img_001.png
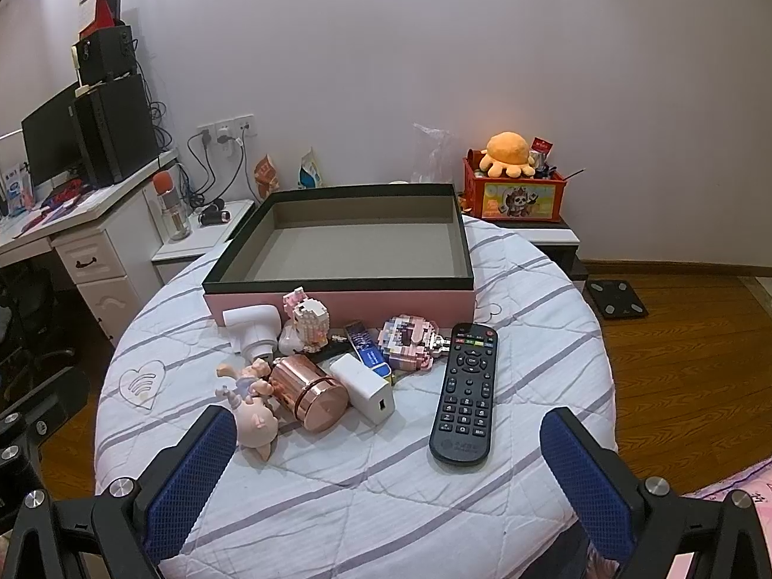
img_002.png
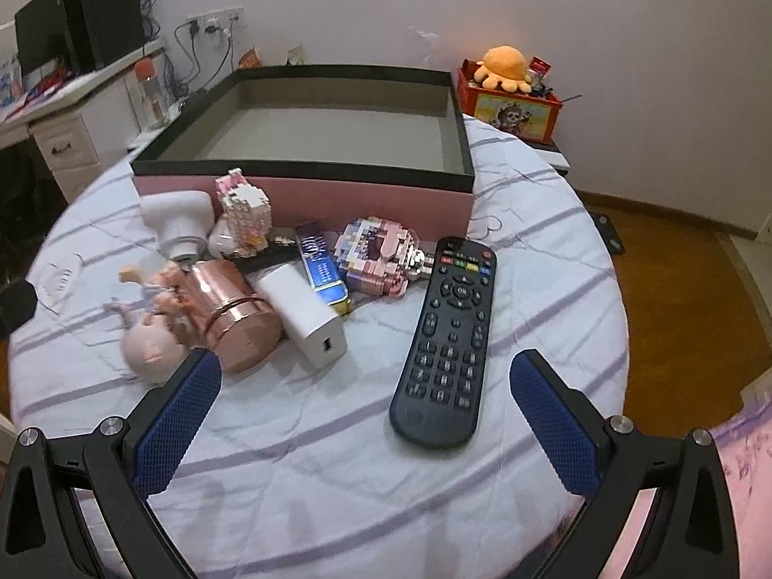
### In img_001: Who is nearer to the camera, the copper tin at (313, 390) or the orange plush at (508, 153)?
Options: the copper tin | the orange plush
the copper tin

